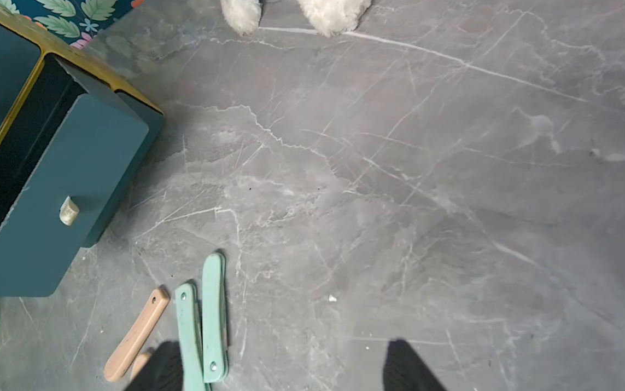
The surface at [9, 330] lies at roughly 51.0 cm from the camera.
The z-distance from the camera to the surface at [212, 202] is 37.1 cm.
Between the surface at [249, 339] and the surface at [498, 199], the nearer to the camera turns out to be the surface at [498, 199].
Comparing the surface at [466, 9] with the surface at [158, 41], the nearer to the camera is the surface at [466, 9].
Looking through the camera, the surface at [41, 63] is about 31.4 cm away.
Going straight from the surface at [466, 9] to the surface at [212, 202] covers 27.6 cm.
